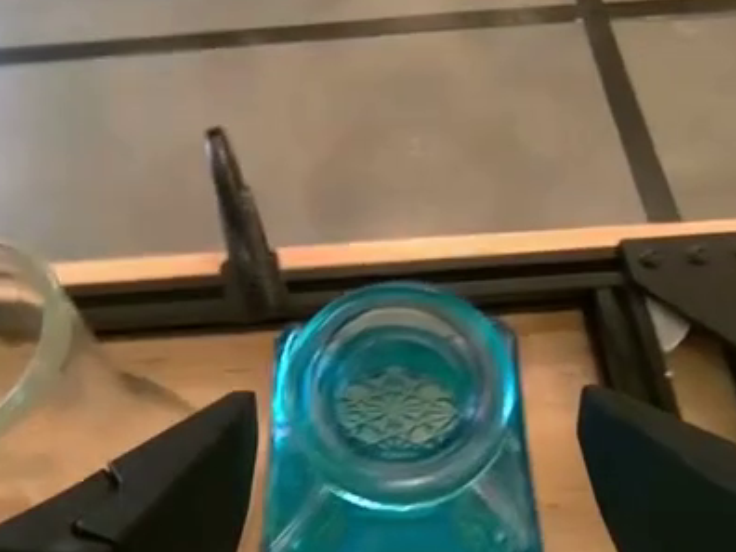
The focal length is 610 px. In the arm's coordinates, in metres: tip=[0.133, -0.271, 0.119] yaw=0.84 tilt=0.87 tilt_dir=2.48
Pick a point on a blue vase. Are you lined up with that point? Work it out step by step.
Blue vase: pixel (398, 495)
Spot straight below the gripper: (421, 415)
Gap right in the picture ≈ -0.005 m
Gap up in the picture ≈ -0.014 m
Picture right, in the arm's axes = (cos(yaw), sin(yaw)) = (cos(0.84), sin(0.84)) = (0.667, 0.745)
Picture up, in the arm's axes = (-sin(yaw), cos(yaw)) = (-0.745, 0.667)
Move = gap right * picture right + gap up * picture up = -0.005 * (0.667, 0.745) + (-0.014) * (-0.745, 0.667) = (0.007, -0.013) m
New position = tip + move = (0.133, -0.271) + (0.007, -0.013) = (0.140, -0.284) m
Length of the move = sqrt(0.007^2 + (-0.013)^2) = 0.015 m
Lined up (within 0.02 m)? 0.015 < 0.02, so yes
